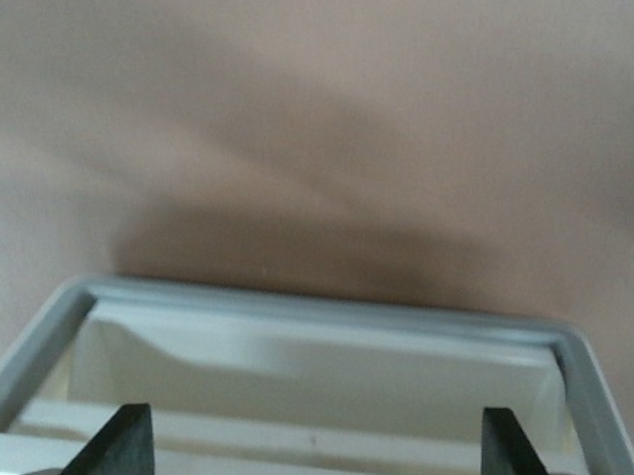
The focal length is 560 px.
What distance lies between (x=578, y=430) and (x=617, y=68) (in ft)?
0.538

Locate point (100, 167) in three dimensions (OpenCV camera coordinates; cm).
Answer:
(-10.9, -3.6, 29.1)

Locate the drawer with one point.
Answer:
[318,365]

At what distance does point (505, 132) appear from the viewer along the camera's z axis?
24.7cm

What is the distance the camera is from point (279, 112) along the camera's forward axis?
0.259 metres

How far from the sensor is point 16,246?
33.1 centimetres

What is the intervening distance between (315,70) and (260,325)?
0.450 feet

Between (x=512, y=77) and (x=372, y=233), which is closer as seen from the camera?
(x=512, y=77)

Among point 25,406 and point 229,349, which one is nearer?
point 25,406

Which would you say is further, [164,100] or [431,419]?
[431,419]

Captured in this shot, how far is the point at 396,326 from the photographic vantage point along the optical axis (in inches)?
11.80

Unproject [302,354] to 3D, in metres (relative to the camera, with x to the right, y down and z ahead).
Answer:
(-0.007, 0.063, 0.308)

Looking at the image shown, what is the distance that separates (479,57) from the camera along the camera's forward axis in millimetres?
230

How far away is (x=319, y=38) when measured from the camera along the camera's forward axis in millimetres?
237

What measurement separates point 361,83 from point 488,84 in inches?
2.15

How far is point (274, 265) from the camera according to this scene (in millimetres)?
310

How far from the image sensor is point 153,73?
0.258 m

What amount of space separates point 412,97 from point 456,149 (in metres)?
0.032
